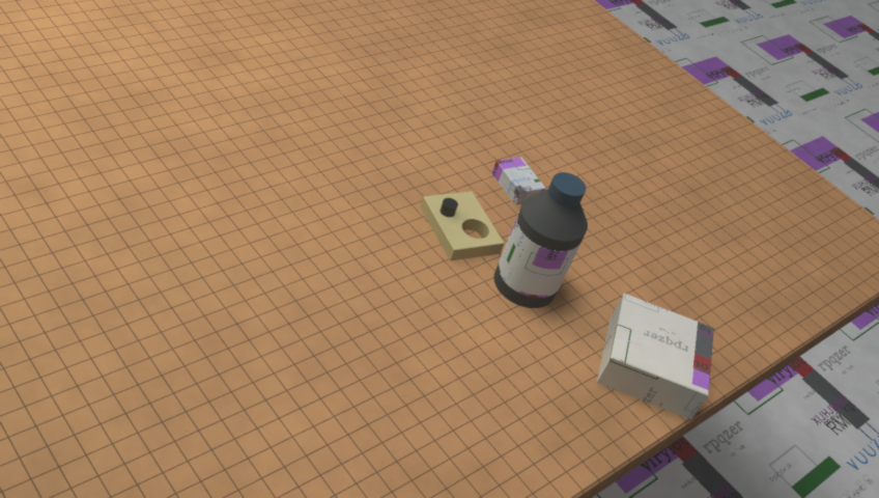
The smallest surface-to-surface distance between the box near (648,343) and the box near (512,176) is 16cm.
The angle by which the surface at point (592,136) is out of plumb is 90°.
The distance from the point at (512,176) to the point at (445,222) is 11cm.
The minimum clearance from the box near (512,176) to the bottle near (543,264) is 8cm.
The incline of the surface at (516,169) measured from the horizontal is 0°.
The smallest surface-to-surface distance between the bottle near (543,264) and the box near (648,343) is 5cm.
